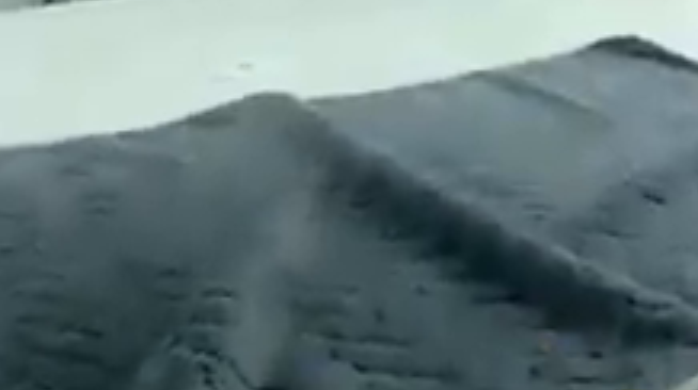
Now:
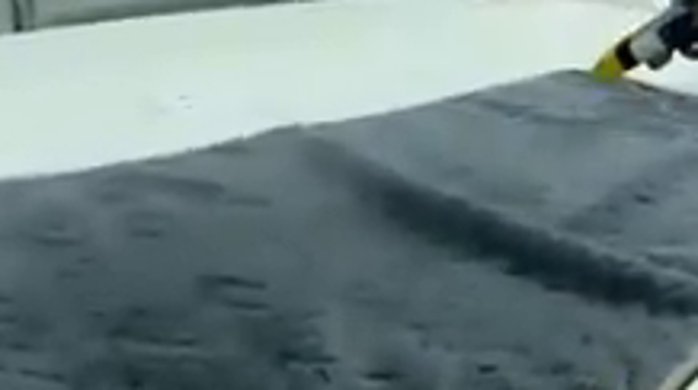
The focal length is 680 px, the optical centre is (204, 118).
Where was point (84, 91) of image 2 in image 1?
[141, 59]
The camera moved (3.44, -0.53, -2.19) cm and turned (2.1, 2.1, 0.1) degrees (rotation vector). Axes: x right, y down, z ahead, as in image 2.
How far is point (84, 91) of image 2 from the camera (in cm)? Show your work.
Same point in image 1: (141, 59)
Lens distortion: small
Corrected for the turn = (141, 59) rotated by (-2.1, -2.1, -0.1) degrees = (116, 84)
Disparity in x = 116 - 84 = 32 px
Pixels from centre = 116 - 204 = -88 px
Depth = (focal length * move right - pixels from centre * move ahead) / disparity = (680 * 3.44 - (-88) * (-2.19)) / 32 = (2339.2 - 192.72) / 32 = 2146.48 / 32 = 67.1 cm
